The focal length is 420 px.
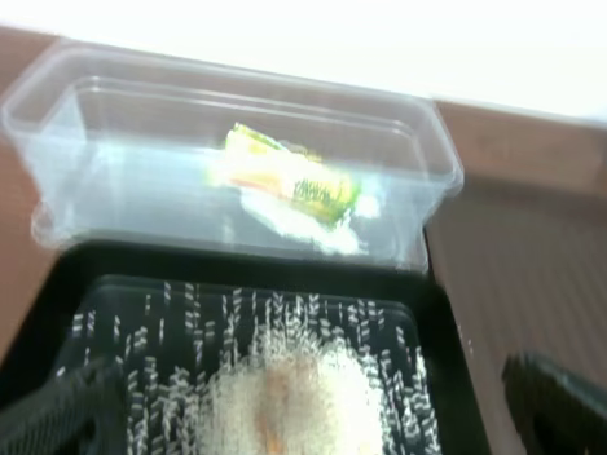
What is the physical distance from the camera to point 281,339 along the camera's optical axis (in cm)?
30.2

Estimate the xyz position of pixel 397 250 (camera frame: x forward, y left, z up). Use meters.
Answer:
(0.356, -0.080, -0.019)

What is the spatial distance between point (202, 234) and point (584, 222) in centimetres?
41.1

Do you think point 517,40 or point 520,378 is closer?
point 520,378

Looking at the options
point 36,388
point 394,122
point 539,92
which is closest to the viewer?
point 36,388

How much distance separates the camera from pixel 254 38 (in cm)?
57.2

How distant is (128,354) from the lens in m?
0.28

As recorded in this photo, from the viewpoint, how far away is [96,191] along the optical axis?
30.2 cm

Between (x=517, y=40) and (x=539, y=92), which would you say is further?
(x=539, y=92)

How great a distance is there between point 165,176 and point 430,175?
204 mm

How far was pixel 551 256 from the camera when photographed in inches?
16.20

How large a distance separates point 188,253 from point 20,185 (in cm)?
18.9

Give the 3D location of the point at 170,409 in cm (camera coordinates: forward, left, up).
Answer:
(25.6, 8.1, -11.1)

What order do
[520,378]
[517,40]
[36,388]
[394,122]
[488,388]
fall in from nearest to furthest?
[520,378] < [36,388] < [488,388] < [394,122] < [517,40]

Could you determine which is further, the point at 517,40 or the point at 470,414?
the point at 517,40

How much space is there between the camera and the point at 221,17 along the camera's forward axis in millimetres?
557

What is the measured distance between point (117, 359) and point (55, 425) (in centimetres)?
21.7

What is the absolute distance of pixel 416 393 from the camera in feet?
0.95

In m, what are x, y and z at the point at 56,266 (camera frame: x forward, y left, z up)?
(0.270, 0.158, -0.025)

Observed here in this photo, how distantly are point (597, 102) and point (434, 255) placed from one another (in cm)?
44.0

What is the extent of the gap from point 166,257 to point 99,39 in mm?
441

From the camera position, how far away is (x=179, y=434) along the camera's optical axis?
0.25m

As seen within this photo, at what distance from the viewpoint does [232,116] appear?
39.8 centimetres
